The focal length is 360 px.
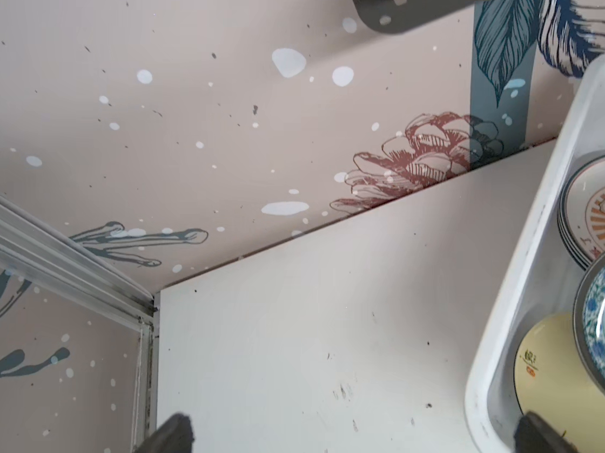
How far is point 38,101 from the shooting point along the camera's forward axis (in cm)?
36.3

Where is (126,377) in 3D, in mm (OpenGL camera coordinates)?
(-245, -201, -560)

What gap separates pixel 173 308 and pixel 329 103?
0.355 metres

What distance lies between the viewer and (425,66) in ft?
1.319

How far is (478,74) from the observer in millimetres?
418

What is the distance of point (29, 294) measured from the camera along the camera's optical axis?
0.467 meters

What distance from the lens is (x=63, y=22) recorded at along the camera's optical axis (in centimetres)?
32.0

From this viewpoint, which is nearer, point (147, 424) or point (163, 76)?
point (163, 76)

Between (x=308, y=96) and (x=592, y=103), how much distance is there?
1.023 ft

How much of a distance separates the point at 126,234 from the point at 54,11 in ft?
0.848

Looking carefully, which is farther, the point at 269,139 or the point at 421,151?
the point at 421,151

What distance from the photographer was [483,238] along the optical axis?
45.4 cm

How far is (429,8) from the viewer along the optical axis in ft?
0.644

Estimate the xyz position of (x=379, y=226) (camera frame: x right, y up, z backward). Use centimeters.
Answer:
(11.4, 0.0, -51.5)

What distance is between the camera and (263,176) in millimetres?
479

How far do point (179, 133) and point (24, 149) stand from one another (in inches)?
5.57

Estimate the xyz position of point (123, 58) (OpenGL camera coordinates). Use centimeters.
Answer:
(-15.5, 14.0, -34.7)

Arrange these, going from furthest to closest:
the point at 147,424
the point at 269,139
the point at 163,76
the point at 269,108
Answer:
the point at 147,424 → the point at 269,139 → the point at 269,108 → the point at 163,76

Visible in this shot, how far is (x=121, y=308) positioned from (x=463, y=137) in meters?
0.542

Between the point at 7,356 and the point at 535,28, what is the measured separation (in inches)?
26.14

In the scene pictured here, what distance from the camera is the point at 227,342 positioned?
1.655 feet

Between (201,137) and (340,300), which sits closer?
(201,137)

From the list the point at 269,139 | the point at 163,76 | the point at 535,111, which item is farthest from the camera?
the point at 535,111
